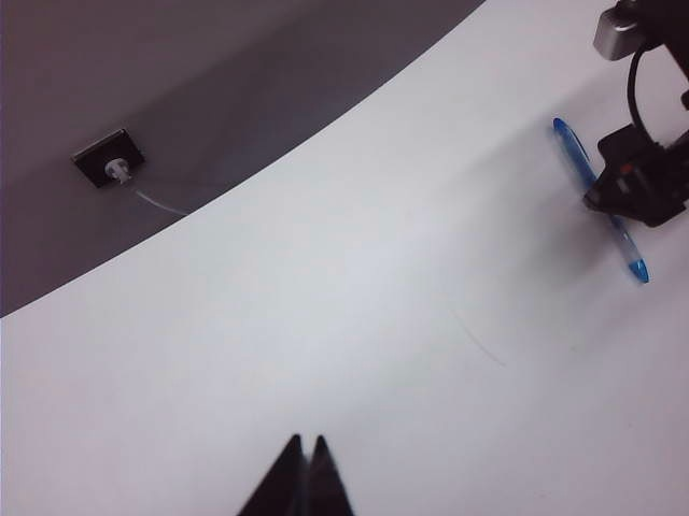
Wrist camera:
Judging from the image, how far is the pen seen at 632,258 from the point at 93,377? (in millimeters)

About 411 mm, straight-line.

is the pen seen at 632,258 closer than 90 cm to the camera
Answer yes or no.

yes

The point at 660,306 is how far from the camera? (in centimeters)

36.9 cm.

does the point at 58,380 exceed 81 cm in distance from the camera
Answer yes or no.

no

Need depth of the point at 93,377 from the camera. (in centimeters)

34.6 cm or so.

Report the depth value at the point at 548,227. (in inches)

The depth is 15.4 in.

